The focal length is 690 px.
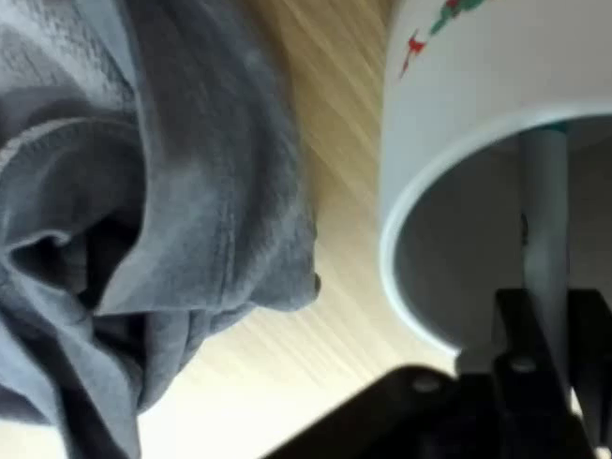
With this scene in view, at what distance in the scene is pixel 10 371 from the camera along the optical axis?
284 millimetres

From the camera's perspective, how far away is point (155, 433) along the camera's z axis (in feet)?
1.405

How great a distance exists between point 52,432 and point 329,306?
218 millimetres

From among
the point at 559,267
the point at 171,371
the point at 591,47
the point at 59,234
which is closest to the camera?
the point at 591,47

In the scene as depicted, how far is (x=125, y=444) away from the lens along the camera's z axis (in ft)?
0.902

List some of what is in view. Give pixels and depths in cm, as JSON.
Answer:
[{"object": "pale grey marker", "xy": [545, 213], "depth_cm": 16.2}]

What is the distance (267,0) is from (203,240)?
0.255 ft

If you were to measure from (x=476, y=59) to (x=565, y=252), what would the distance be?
0.053 meters

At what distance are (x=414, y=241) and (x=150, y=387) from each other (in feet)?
0.551

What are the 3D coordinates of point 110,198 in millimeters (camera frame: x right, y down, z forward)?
(-59, -9, 225)

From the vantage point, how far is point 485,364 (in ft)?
0.456

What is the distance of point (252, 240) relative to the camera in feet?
0.778

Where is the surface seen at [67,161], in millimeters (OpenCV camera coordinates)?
(-69, -20, 218)

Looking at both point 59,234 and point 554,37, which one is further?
point 59,234

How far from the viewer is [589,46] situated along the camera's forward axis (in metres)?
0.129

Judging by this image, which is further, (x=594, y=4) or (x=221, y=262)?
(x=221, y=262)

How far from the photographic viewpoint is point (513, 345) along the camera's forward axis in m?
0.132

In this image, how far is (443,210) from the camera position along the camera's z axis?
191mm
